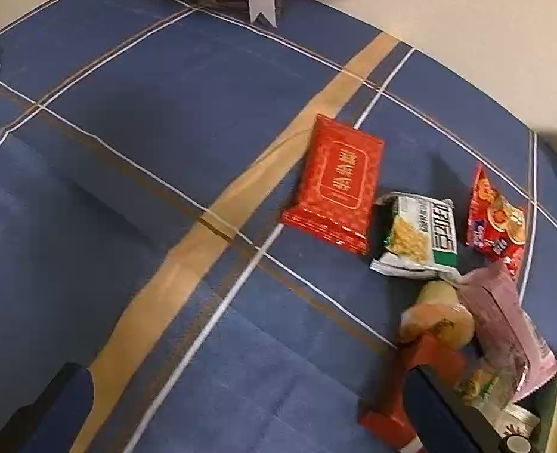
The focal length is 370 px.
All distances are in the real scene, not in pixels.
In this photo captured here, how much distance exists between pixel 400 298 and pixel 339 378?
0.07 m

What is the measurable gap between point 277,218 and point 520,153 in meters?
0.32

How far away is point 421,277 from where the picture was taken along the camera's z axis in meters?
0.24

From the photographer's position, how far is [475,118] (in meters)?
0.37

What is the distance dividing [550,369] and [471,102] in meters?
0.31

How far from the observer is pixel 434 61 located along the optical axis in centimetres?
41.9

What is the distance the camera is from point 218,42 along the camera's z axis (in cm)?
34.2

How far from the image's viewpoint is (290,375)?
19.6 centimetres

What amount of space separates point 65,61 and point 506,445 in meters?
0.42

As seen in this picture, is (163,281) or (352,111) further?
(352,111)

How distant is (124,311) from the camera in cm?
19.4

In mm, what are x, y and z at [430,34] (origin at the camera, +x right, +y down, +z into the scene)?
(201, -252, 403)

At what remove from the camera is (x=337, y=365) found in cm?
20.5

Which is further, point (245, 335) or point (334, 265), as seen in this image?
point (334, 265)

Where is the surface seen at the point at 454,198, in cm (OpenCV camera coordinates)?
(15.2, -2.7, 29.2)

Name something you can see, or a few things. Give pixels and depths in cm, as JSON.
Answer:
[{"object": "blue plaid cloth", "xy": [128, 187], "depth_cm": 23.7}, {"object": "flat red packet", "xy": [337, 184], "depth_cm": 26.0}]

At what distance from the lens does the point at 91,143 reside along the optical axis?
0.820 feet

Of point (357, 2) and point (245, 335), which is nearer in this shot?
point (245, 335)
